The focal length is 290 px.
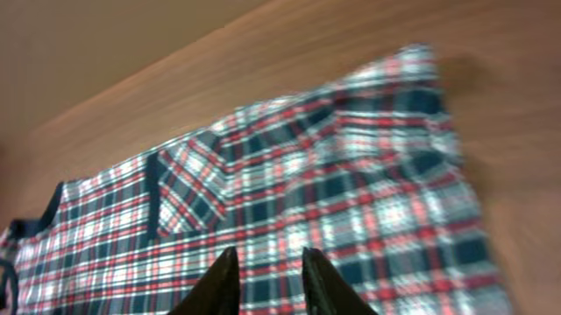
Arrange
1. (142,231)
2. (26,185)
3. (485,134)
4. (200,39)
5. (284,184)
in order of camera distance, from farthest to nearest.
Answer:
1. (26,185)
2. (200,39)
3. (142,231)
4. (284,184)
5. (485,134)

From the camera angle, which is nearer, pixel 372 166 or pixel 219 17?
pixel 372 166

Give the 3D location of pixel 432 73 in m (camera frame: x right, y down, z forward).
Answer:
(0.122, -0.065, 0.222)

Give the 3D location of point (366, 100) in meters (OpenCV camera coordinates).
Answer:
(0.078, -0.050, 0.250)

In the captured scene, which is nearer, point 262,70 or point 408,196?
point 408,196

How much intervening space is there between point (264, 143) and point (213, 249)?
0.127 meters

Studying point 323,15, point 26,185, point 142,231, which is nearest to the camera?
point 323,15

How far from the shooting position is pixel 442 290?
198mm

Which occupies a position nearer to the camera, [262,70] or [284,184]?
[284,184]

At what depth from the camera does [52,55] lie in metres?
0.418

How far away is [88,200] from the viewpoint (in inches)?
17.83

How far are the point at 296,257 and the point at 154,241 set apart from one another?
196 mm

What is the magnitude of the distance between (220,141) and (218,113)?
3.9cm

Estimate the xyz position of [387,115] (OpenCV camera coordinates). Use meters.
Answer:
(0.095, -0.036, 0.247)

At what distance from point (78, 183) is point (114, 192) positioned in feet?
0.363

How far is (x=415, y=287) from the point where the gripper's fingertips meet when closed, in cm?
16.3

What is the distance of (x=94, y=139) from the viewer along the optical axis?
1.617 ft

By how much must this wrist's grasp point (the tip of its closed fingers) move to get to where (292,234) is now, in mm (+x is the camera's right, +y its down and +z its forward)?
(14, 38, 171)

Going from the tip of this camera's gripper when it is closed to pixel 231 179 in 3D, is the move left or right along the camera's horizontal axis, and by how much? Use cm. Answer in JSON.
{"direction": "left", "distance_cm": 5.1}

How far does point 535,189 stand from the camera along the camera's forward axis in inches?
7.43

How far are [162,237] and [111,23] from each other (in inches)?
11.28

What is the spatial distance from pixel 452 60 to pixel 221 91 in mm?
254

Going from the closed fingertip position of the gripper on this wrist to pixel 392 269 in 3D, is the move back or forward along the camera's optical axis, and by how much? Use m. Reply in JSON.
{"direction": "forward", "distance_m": 0.123}

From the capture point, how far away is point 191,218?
1.092 feet

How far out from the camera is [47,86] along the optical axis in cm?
49.0

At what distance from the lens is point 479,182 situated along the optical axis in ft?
0.673

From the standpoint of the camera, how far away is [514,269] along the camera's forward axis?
0.601 ft
